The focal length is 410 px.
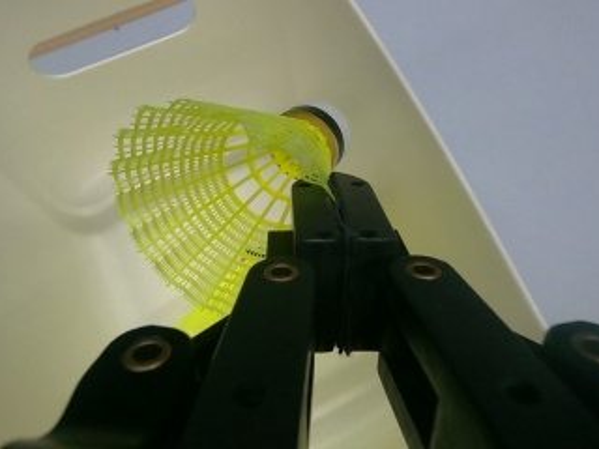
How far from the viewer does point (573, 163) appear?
30.7 cm

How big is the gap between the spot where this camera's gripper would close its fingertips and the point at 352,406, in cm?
18.9

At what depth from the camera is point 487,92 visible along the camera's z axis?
319 mm

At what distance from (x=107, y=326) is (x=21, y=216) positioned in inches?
3.32

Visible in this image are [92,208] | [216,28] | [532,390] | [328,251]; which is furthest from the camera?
[92,208]

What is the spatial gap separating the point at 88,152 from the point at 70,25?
9.1cm

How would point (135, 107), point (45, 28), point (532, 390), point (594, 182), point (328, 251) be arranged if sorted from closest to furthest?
1. point (532, 390)
2. point (328, 251)
3. point (45, 28)
4. point (135, 107)
5. point (594, 182)

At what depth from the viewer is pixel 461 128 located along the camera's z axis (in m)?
0.310

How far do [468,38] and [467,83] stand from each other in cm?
4.3

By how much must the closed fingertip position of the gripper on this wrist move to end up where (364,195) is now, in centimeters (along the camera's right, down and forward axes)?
(1.3, -0.3, 0.4)

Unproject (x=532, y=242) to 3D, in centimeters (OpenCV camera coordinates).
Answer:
(16.6, 1.3, 28.9)

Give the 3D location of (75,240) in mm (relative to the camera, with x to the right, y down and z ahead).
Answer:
(-149, 11, 269)

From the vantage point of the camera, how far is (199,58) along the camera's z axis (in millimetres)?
241

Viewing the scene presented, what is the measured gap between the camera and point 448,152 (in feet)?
0.997

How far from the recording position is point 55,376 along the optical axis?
243 mm

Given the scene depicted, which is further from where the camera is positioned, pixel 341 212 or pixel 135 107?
pixel 135 107

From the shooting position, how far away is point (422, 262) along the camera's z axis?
0.268 ft

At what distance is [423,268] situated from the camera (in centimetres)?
8.1

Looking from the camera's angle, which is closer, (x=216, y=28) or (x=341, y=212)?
(x=341, y=212)

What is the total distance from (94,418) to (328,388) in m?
0.222

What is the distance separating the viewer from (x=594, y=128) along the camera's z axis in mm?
315

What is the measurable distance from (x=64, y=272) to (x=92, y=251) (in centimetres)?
2.1

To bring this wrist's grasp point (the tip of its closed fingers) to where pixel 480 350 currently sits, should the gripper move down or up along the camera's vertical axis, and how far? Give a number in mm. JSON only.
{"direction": "down", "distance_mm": 23}

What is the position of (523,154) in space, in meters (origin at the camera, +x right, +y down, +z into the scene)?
(0.170, -0.053, 0.306)

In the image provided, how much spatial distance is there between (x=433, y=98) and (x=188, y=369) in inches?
12.08

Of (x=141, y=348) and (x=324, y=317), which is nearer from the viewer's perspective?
(x=141, y=348)

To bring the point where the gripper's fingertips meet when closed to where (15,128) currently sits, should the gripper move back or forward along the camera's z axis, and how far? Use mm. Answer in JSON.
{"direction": "forward", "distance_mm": 107}
